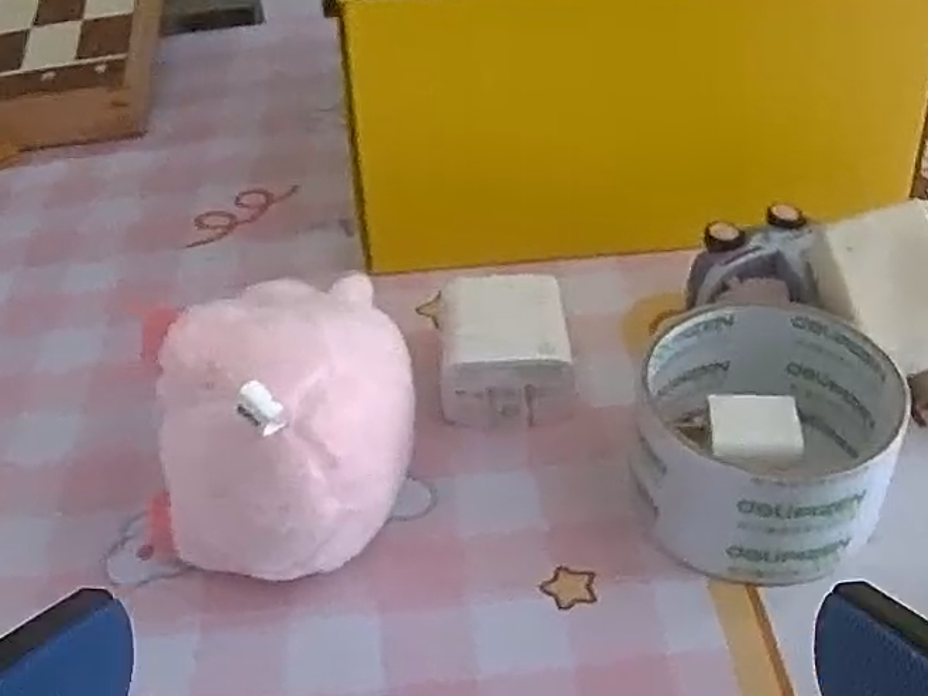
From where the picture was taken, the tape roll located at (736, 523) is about twenty-eight centimetres away.
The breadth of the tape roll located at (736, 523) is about eight centimetres.
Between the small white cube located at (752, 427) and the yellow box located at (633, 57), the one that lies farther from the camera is the yellow box.
